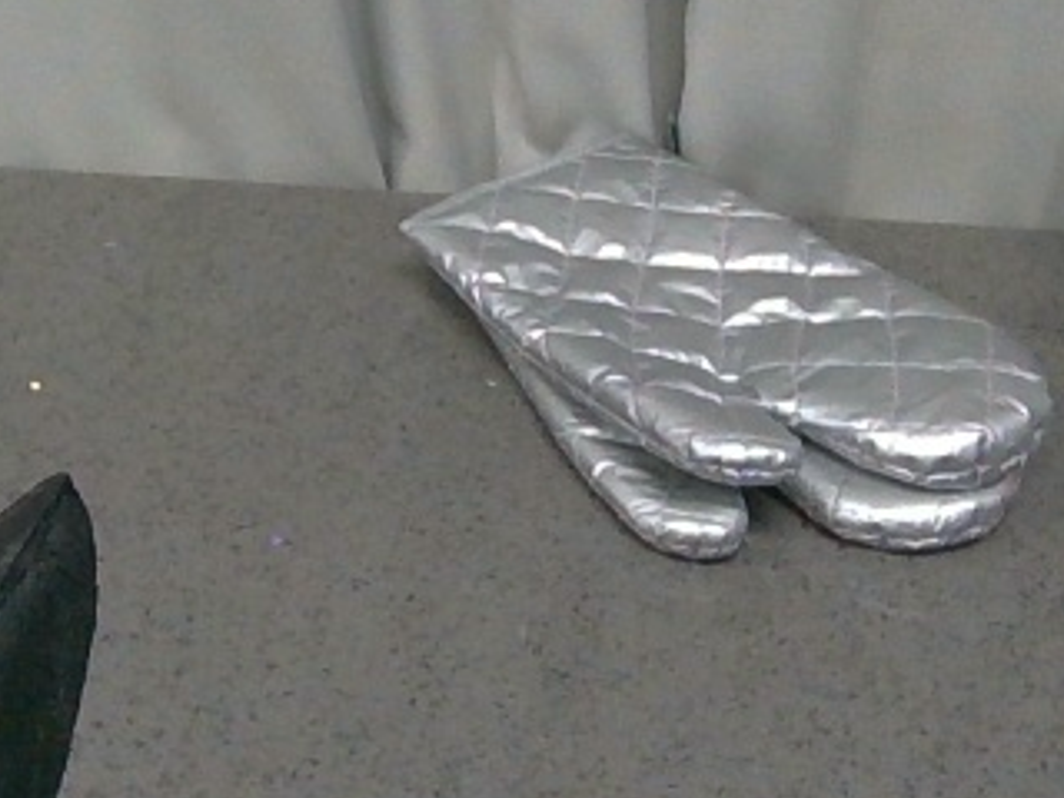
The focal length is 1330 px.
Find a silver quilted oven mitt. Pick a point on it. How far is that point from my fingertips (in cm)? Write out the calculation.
Where the fingertips would meet: pixel (642, 504), depth ≈ 10.2 cm
Silver quilted oven mitt: pixel (683, 310), depth ≈ 56.6 cm
Ahead = object depth − fingertip depth = 56.6 − 10.2 = 46.4 cm
Right of the fingertips ≈ 6.4 cm
Down from the fingertips ≈ 0.2 cm
Total distance = √(ahead² + right² + down²) = √(46.4² + 6.4² + 0.2²) = 46.8 cm
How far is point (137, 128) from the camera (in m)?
0.694
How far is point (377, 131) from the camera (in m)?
0.693
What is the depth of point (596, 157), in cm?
65.3
